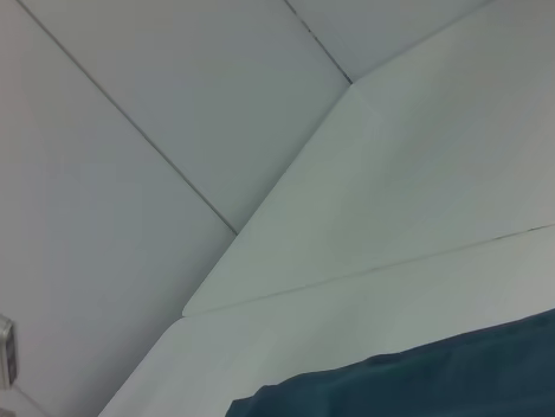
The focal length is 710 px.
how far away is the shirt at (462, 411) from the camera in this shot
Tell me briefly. The shirt at (462, 411) sits 43.9 centimetres from the camera.
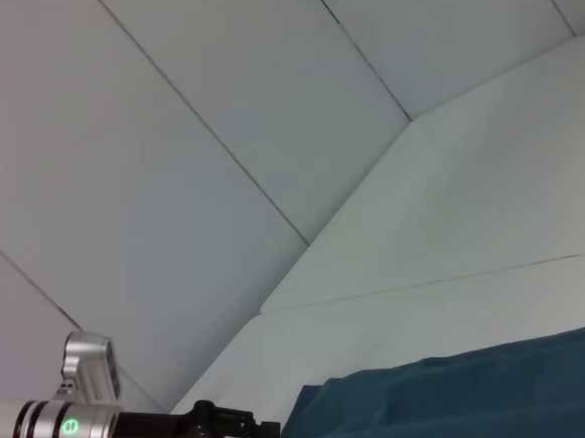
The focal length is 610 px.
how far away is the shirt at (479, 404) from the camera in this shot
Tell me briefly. The shirt at (479, 404) sits 45.4 centimetres from the camera.
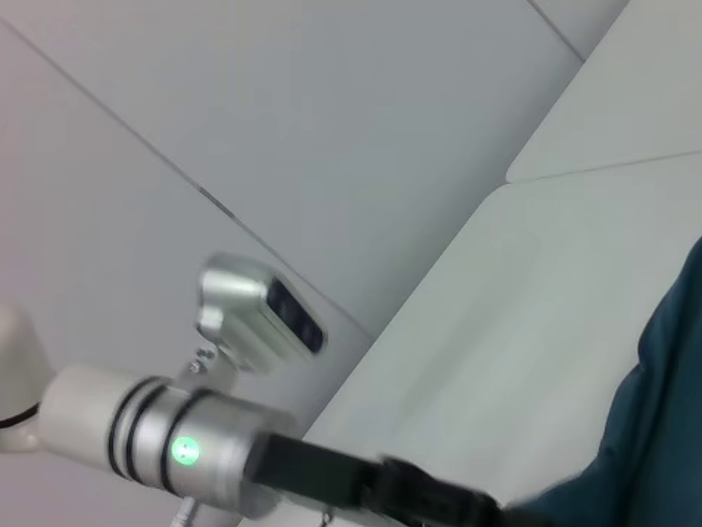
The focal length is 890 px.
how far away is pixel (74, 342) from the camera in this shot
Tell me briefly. Pixel (74, 342) sits 85.9 centimetres from the camera.
